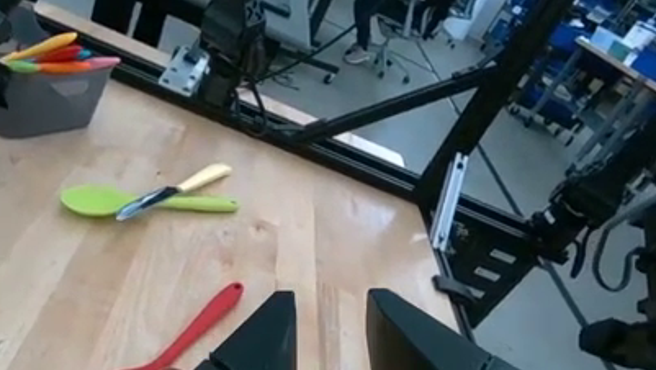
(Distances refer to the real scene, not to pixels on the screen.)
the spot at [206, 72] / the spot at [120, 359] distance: 19.5 inches
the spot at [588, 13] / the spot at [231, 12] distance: 232.4 inches
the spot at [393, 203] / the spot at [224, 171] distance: 11.4 inches
